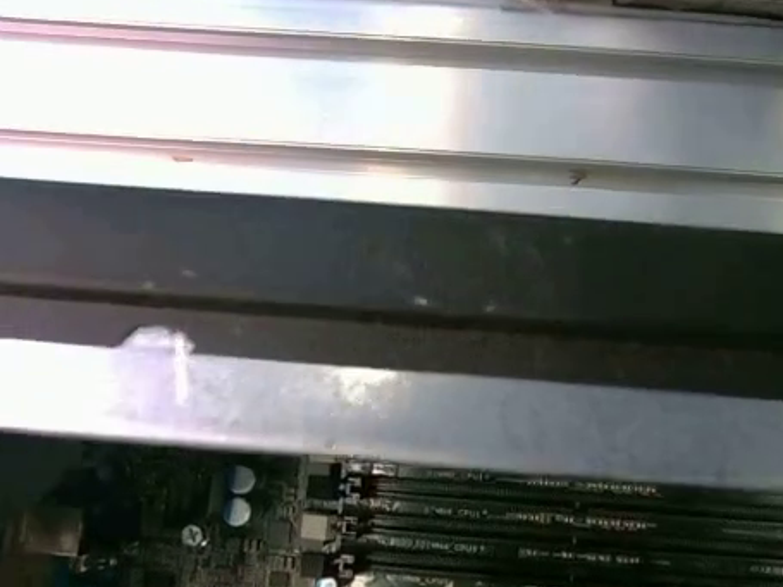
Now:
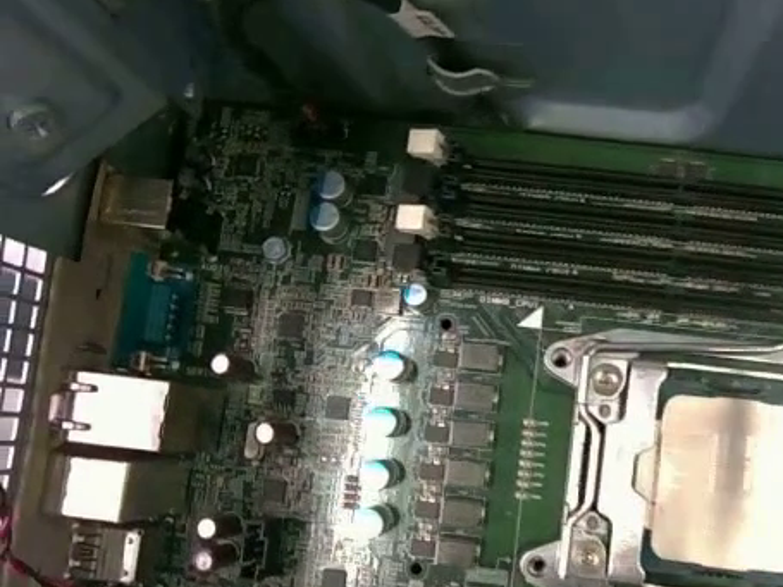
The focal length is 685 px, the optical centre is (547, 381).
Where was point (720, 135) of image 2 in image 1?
hidden
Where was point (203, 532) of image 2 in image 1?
out of view
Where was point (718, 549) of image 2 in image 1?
out of view
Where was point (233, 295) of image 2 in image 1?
[155, 579]
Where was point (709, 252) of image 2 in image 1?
[610, 526]
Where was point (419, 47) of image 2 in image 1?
hidden
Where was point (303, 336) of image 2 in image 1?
out of view
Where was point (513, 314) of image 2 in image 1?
out of view
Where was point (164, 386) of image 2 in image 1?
out of view
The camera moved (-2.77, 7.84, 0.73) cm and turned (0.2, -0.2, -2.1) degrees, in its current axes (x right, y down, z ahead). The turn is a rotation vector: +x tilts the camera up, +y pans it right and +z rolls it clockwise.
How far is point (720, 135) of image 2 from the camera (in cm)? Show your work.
Same point in image 1: hidden, so can't triangulate
Depth ≈ 18.6 cm
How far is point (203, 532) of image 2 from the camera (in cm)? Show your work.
Same point in image 1: out of view, so can't triangulate
Depth ≈ 17.2 cm
